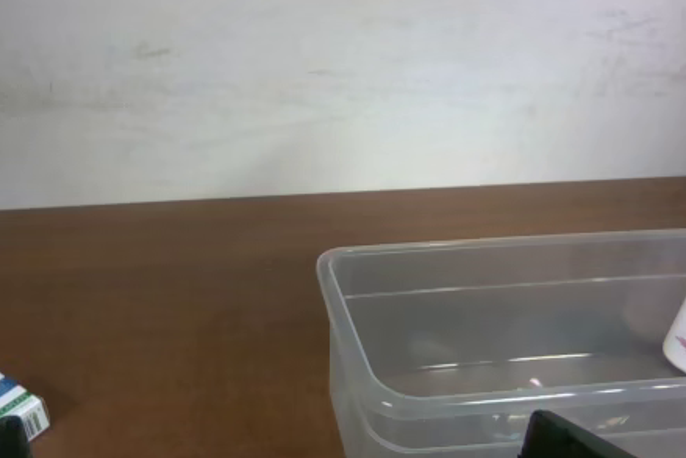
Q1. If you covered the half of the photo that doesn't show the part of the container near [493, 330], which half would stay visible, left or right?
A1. Right.

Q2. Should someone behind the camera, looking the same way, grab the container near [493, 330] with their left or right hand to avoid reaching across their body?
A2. Right.

